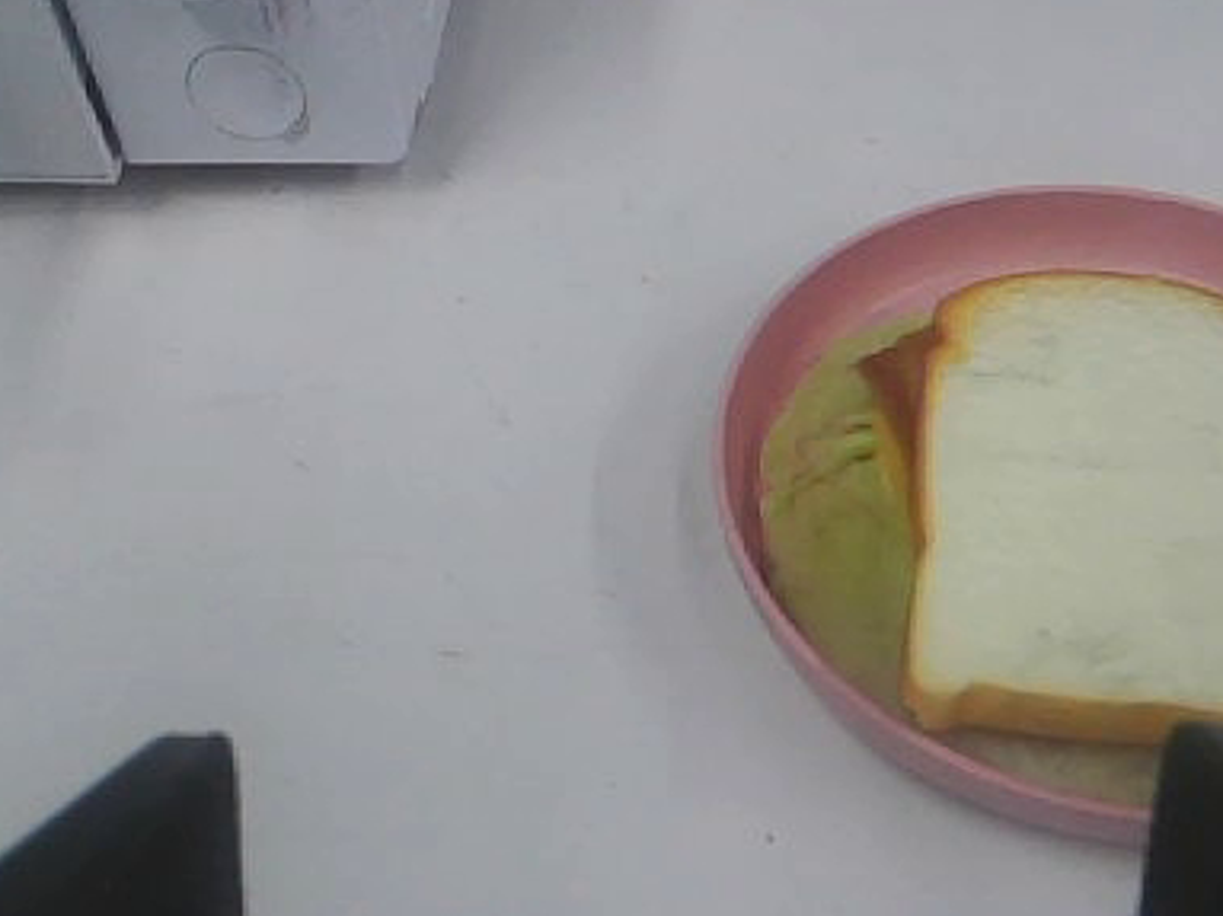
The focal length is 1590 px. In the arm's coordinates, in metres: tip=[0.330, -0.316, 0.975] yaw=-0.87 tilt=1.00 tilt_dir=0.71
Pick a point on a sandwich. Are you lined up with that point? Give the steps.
Sandwich: pixel (1128, 512)
Going straight down, the gripper lands: below the image
Error right in the image ≈ 0.108 m
Error up in the image ≈ 0.160 m
Image right, in the arm's axes = (cos(yaw), sin(yaw)) = (cos(-0.87), sin(-0.87)) = (0.645, -0.764)
Image up, in the arm's axes = (-sin(yaw), cos(yaw)) = (0.764, 0.645)
Move = error right × image right + error up × image up = 0.108 × (0.645, -0.764) + 0.160 × (0.764, 0.645) = (0.192, 0.021) m
Target = tip + move = (0.330, -0.316) + (0.192, 0.021) = (0.522, -0.295) m
Length of the move = √(0.192² + 0.021²) = 0.193 m
Lined up (within 0.02 m)? 0.193 ≥ 0.02, so no
